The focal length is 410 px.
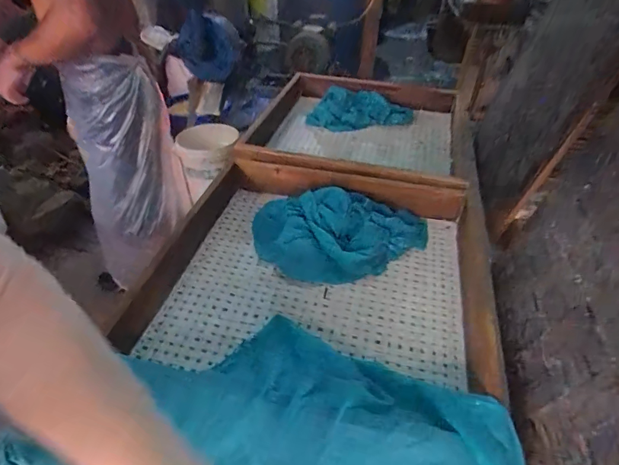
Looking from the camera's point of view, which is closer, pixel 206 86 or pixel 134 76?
pixel 134 76

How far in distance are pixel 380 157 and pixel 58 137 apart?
203.5 centimetres

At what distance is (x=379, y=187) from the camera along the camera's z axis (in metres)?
0.820

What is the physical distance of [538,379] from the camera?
51.4 cm

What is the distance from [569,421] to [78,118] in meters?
1.200

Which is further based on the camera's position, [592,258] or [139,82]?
[139,82]

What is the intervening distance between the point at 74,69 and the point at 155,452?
0.973 metres

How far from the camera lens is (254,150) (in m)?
0.926

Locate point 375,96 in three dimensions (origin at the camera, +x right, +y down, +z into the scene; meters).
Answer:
(0.184, -0.378, 1.136)

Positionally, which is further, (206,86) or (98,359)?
(206,86)

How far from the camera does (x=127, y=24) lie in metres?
1.082

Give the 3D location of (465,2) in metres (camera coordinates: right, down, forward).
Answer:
(0.889, -1.312, 2.327)

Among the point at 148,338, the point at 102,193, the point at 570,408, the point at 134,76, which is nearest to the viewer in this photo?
the point at 570,408

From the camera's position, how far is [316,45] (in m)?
2.026

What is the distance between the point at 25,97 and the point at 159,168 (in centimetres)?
37.5

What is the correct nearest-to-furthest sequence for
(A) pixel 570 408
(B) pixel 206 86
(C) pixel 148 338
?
1. (A) pixel 570 408
2. (C) pixel 148 338
3. (B) pixel 206 86

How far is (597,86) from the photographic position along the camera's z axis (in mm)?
654

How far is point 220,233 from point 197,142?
1.495 m

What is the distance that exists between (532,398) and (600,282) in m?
0.167

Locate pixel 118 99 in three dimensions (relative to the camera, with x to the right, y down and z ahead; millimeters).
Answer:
(-478, -331, 1019)

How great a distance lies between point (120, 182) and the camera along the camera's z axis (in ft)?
3.815

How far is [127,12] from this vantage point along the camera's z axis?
3.499 ft

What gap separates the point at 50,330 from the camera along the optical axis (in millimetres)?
313
